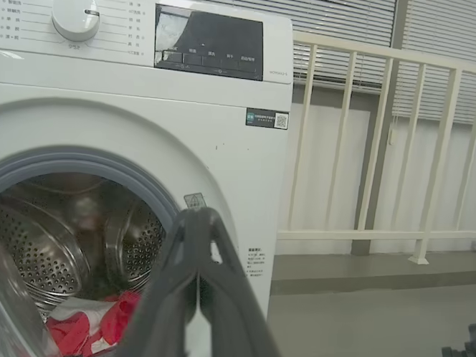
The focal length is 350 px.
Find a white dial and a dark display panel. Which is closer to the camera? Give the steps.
White dial: pixel (74, 17), depth ≈ 39.6 cm
Dark display panel: pixel (208, 42), depth ≈ 45.2 cm
Depths: 39.6 < 45.2
Closer to the camera: white dial
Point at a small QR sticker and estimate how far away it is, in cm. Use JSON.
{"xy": [266, 117], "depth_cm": 49.1}
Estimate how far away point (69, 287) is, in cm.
85.5
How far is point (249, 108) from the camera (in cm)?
48.2
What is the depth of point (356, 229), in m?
1.690
